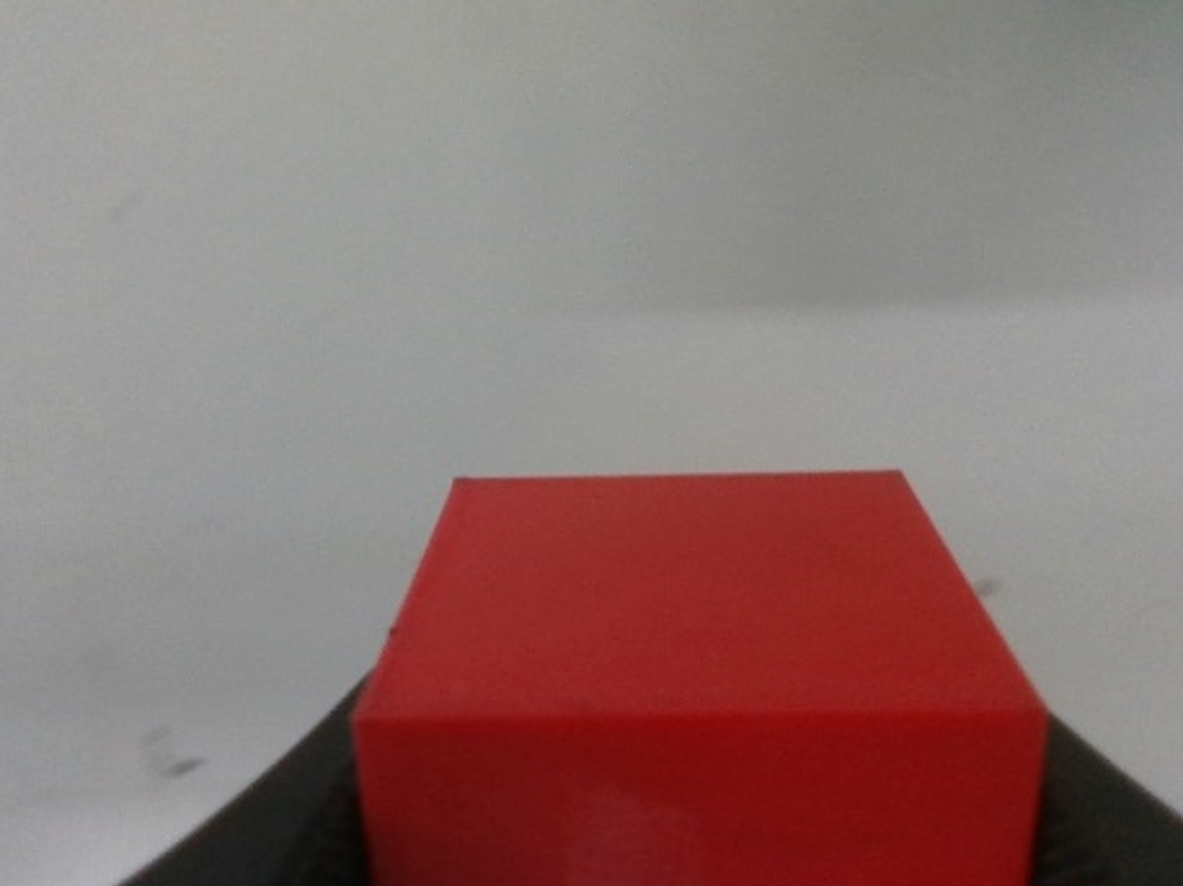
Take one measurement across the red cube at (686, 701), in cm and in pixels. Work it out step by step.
Physical size ≈ 5.6 cm
Endpoints: (360, 701), (1039, 701)
Size in the image = 1039 - 360 = 679 px
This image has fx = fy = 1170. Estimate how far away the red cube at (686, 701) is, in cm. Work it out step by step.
Distance from the camera = focal length · physical size / size in the image = 1170 · 5.6 / 679 = 9.6 cm
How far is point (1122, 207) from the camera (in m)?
0.181
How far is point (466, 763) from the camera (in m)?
0.090
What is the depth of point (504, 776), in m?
0.090
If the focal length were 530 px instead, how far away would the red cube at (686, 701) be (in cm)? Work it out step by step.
Distance from the camera = focal length · physical size / size in the image = 530 · 5.6 / 679 = 4.4 cm
